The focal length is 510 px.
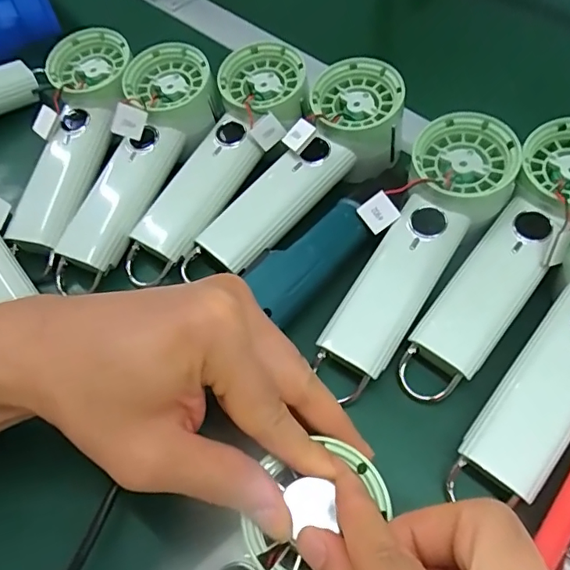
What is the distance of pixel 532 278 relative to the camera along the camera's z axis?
0.292 meters

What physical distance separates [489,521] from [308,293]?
0.559 feet

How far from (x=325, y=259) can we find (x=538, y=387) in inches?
5.36

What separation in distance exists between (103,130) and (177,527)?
0.270 m

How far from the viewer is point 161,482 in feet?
0.620

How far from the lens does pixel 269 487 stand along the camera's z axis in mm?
203

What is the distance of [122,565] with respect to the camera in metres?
0.260

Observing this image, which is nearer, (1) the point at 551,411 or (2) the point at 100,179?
(1) the point at 551,411

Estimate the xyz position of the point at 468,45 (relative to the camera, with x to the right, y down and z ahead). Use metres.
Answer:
(0.366, -0.476, 1.010)

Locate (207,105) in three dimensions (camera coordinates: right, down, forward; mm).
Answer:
(-56, -129, 365)

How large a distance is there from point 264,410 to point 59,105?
297mm

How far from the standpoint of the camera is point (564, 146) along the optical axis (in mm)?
318

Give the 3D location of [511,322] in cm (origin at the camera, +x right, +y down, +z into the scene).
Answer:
(13.1, 2.1, 29.3)

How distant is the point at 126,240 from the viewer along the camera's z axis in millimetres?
341

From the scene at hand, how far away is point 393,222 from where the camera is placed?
31.8 cm

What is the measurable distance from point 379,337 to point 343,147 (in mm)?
134

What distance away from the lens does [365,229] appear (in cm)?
32.4

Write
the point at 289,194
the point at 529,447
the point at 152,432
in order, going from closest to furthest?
the point at 152,432 < the point at 529,447 < the point at 289,194

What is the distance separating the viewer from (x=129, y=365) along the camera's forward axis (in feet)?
0.600

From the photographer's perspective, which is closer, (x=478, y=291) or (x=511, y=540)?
(x=511, y=540)

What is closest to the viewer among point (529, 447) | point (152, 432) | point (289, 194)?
point (152, 432)

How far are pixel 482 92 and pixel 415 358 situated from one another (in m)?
0.960

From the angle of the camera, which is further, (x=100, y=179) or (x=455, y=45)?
(x=455, y=45)
